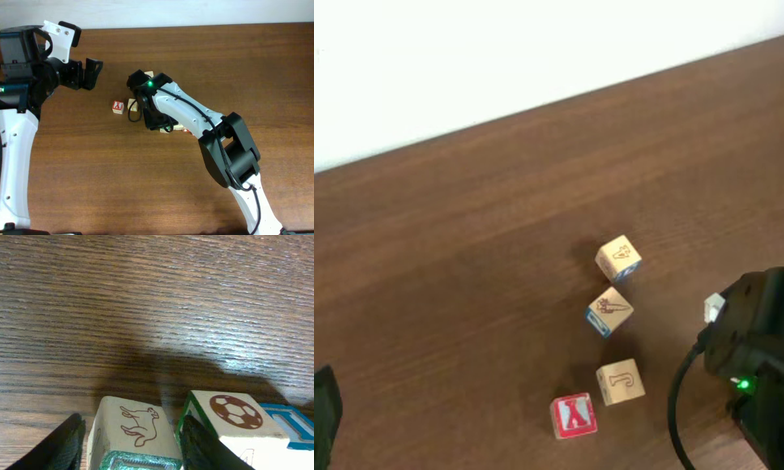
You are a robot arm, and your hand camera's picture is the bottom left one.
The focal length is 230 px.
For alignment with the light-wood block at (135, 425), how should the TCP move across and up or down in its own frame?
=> 0.002 m to the right / 0.005 m up
